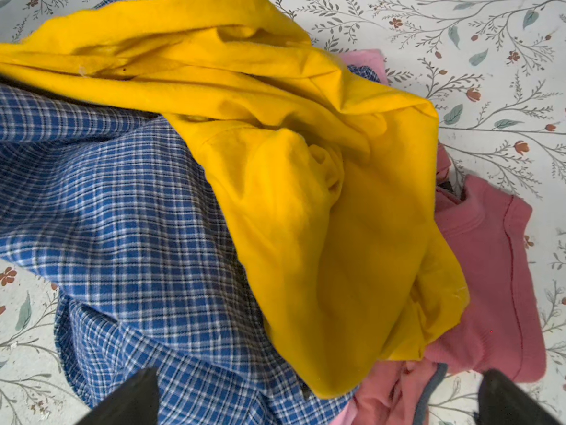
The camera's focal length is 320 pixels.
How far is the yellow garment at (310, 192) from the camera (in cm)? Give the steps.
True size ≈ 24.2 cm
Edge pixels: (105, 7), (456, 324)
Size in pixels = √((456 - 105)² + (324 - 7)²) = 473 px
Distance from the camera = focal length × true size / size in pixels = 320 × 24.2 / 473 = 16.4 cm
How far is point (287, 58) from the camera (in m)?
0.198
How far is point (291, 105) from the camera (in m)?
0.198
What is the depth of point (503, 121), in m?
0.351
